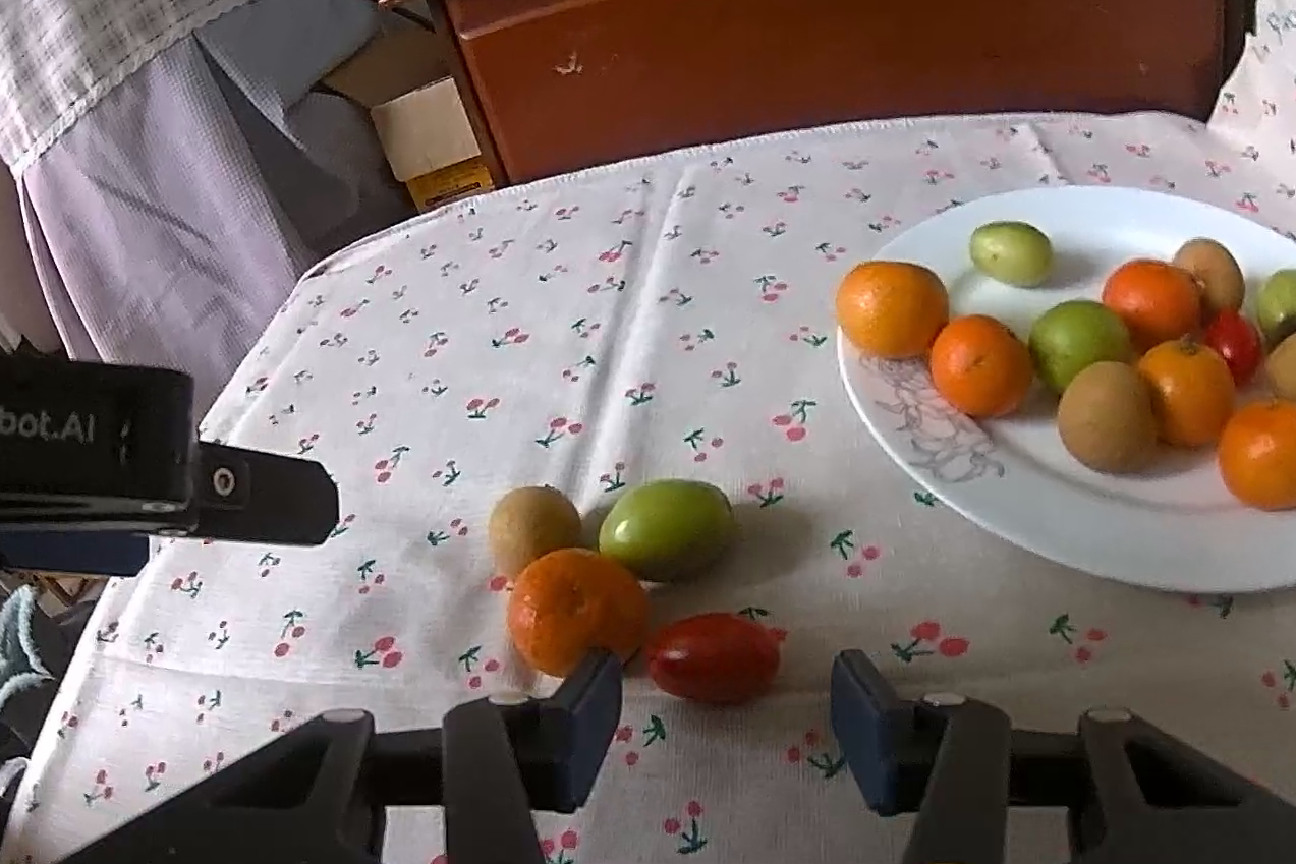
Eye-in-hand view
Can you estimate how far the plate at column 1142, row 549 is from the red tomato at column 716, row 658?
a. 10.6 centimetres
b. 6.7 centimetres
a
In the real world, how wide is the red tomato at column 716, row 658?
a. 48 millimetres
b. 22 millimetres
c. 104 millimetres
b
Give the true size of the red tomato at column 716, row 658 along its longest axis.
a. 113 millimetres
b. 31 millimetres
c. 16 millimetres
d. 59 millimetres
b
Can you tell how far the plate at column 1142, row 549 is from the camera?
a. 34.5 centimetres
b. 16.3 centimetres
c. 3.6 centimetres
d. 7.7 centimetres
b
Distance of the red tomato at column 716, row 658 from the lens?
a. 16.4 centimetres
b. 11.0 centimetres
a
